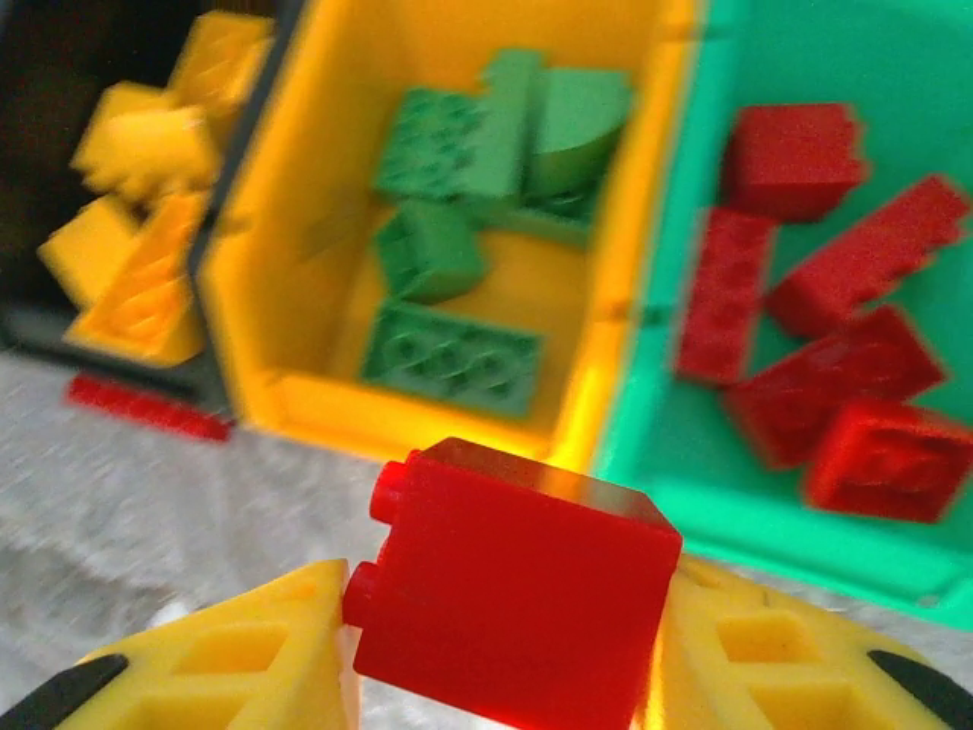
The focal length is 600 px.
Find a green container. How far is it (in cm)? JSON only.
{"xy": [890, 57], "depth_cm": 18.1}
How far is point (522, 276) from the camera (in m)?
0.241
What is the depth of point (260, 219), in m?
0.185
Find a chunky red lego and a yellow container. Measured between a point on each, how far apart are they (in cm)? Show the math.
Chunky red lego: at (508, 604), depth ≈ 7.7 cm
Yellow container: at (292, 288), depth ≈ 21.0 cm
Gap across the image ≈ 9.3 cm
Depth gap = 21.0 - 7.7 = 13.3 cm
Straight-line distance = √(gap across the image² + depth gap²) = √(9.3² + 13.3²) = 16.2 cm
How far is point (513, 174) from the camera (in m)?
0.218
